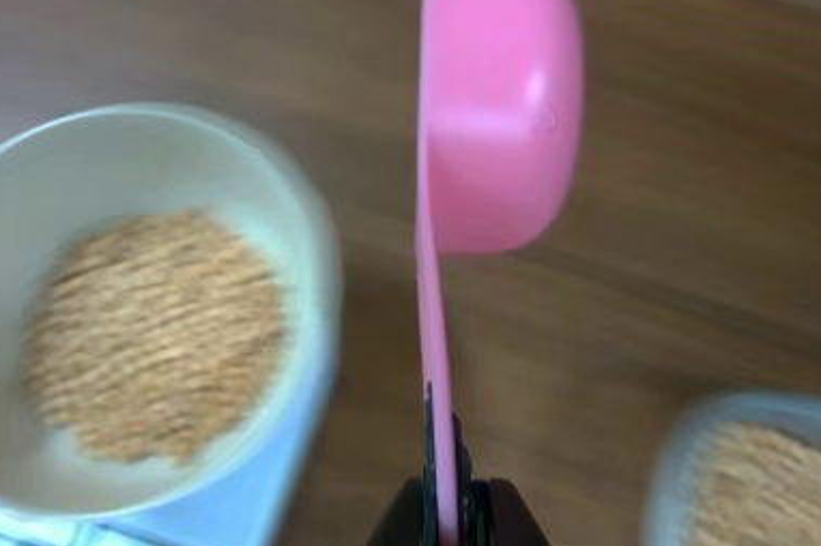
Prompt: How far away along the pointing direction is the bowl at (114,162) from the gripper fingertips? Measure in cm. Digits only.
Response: 23.5

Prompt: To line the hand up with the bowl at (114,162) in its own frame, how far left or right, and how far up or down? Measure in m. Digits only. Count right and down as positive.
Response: [-0.160, 0.022]

